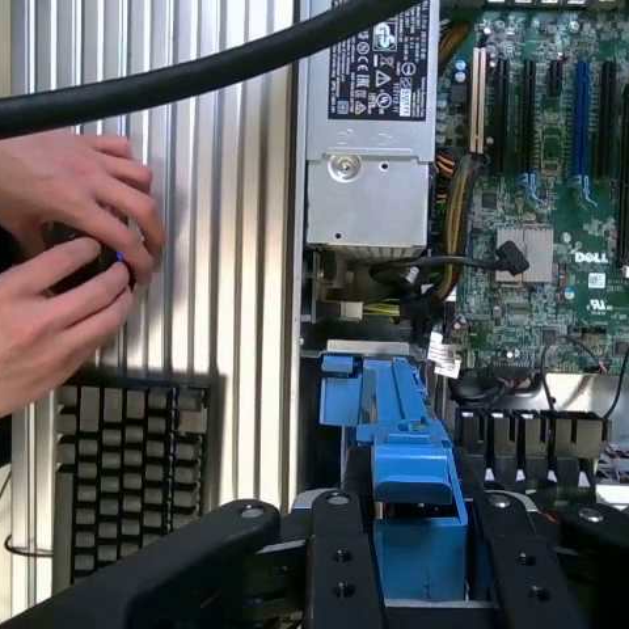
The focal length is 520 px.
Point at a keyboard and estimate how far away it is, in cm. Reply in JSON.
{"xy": [134, 435], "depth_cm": 41.1}
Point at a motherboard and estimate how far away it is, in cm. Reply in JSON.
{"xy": [625, 127], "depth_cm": 40.1}
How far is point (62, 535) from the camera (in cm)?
42.3
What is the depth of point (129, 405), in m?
0.411
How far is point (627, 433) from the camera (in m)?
0.429
